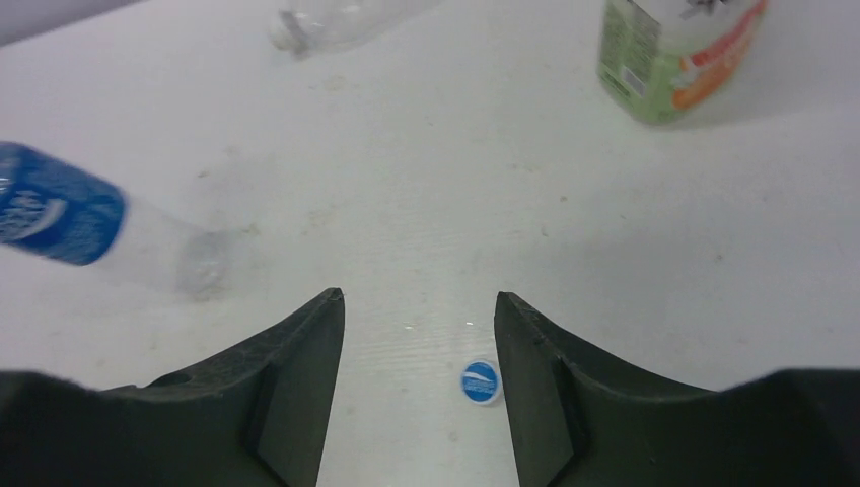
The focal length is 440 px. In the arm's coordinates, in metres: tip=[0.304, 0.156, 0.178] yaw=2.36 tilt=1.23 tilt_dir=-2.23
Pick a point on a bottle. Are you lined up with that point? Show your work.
Bottle: pixel (675, 43)
Where the gripper would land if lowered vertically: (497, 348)
Error right in the picture ~ 0.121 m
Error up in the picture ~ 0.153 m
Picture right, in the arm's axes = (cos(yaw), sin(yaw)) = (cos(2.36), sin(2.36)) = (-0.710, 0.704)
Picture up, in the arm's axes = (-sin(yaw), cos(yaw)) = (-0.704, -0.710)
Move = error right * picture right + error up * picture up = 0.121 * (-0.710, 0.704) + 0.153 * (-0.704, -0.710) = (-0.194, -0.023) m
Target = tip + move = (0.304, 0.156) + (-0.194, -0.023) = (0.110, 0.133) m
Distance to move = sqrt((-0.194)**2 + (-0.023)**2) = 0.195 m
Lined up (within 0.02 m)? 0.195 >= 0.02, so no
